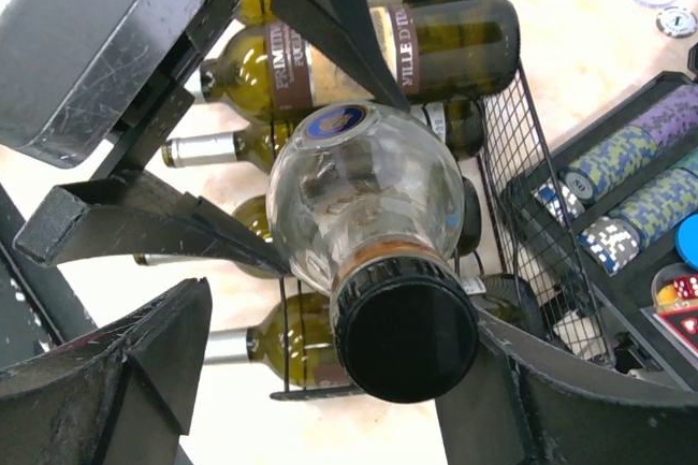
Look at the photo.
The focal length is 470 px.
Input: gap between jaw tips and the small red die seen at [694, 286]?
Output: About 35.0cm
